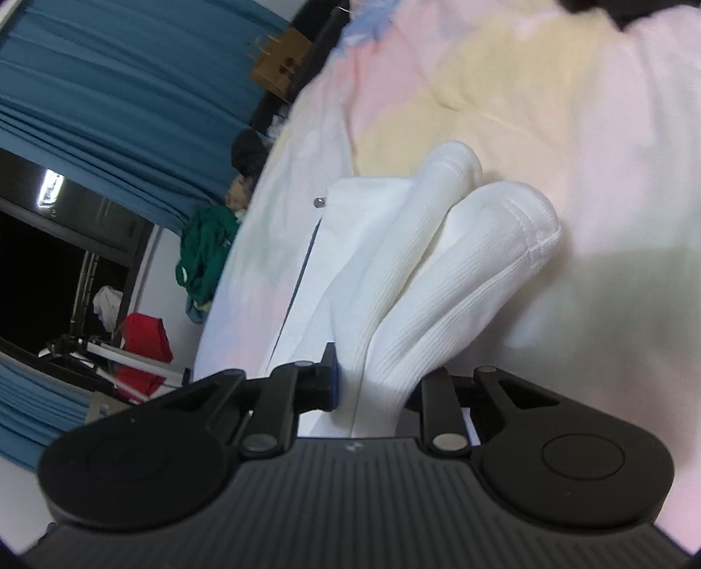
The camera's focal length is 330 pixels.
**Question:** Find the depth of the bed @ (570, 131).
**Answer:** 6.8 in

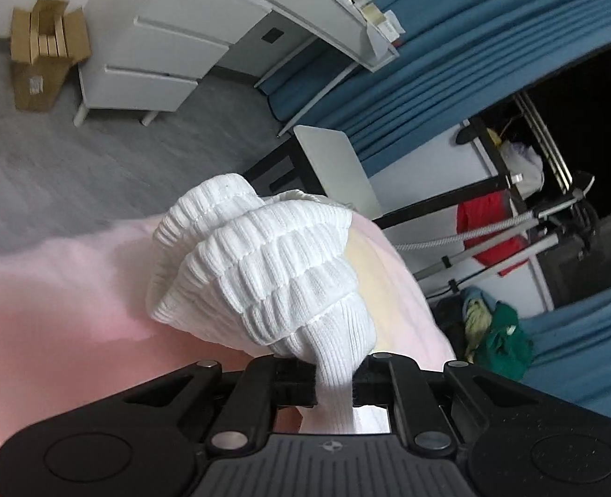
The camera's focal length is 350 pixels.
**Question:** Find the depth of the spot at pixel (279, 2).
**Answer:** 35.0 in

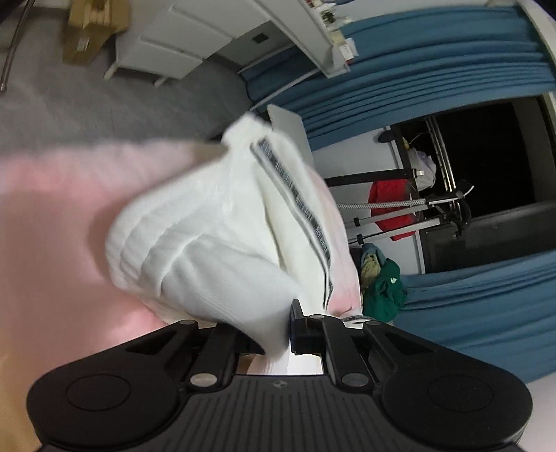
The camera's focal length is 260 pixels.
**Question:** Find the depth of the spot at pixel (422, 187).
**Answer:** 80.1 in

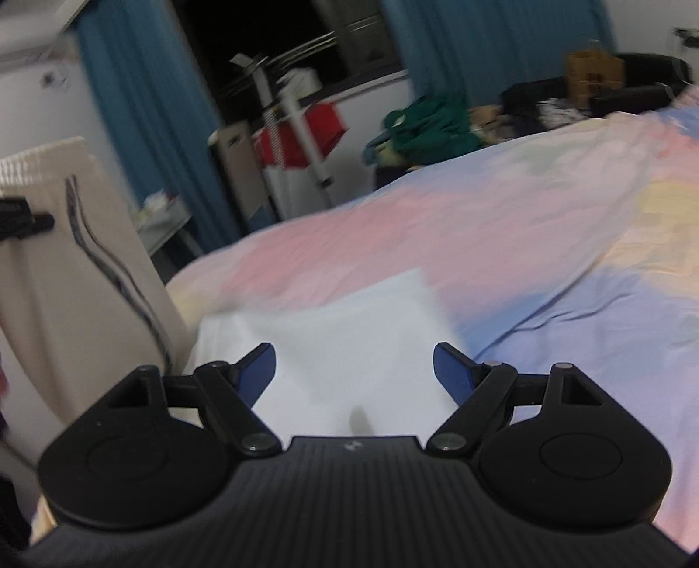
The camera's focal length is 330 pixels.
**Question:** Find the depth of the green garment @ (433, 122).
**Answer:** 49.8 in

